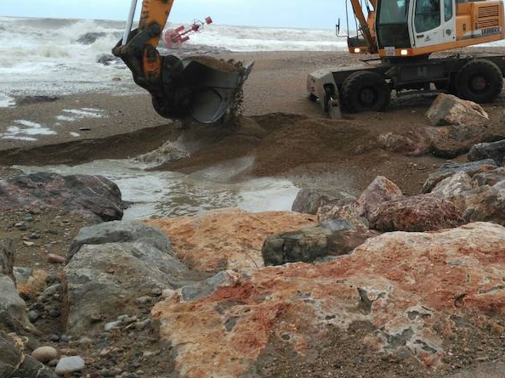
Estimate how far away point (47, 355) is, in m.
2.66
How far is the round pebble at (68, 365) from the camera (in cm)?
260.5
